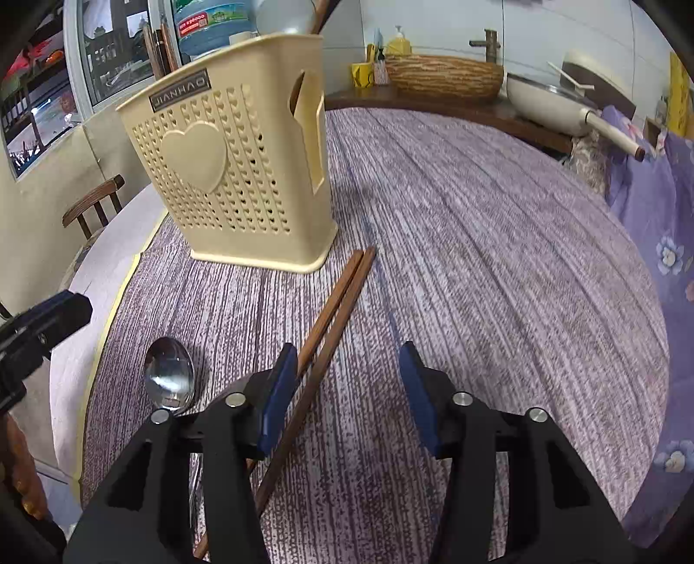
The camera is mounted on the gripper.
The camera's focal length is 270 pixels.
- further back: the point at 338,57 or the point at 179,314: point at 338,57
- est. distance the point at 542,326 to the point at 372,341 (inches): 4.5
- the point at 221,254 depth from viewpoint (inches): 8.0
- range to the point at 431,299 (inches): 6.5
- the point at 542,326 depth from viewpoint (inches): 5.5
